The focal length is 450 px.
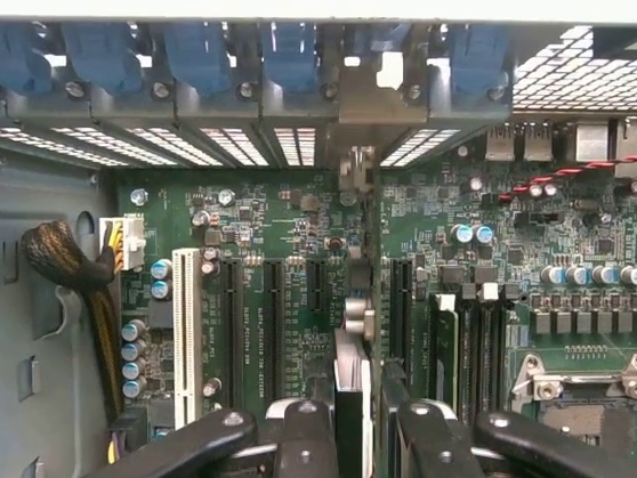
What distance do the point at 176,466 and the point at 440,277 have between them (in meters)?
0.16

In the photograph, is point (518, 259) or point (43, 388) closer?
point (43, 388)

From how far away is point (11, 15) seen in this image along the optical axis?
67mm

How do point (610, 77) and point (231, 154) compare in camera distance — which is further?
point (231, 154)

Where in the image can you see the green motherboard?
(273,229)

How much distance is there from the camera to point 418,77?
108mm

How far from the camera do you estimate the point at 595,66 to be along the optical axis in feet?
0.43

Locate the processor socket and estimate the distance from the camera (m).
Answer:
[587, 402], 0.220 m

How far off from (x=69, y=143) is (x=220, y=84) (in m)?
0.07

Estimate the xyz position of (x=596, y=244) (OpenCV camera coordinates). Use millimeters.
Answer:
(139, 3, 220)

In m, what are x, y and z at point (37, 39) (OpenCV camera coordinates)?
(-0.061, -0.043, 0.098)

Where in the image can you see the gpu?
[353,390]

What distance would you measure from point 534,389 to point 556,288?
51 mm

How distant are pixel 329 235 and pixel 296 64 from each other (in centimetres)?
12.8

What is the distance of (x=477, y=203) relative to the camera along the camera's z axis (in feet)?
0.72

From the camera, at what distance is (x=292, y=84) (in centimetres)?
10.2

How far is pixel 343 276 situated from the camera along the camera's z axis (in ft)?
0.72

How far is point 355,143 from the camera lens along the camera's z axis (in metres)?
0.14

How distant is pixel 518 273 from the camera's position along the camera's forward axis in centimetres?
22.0
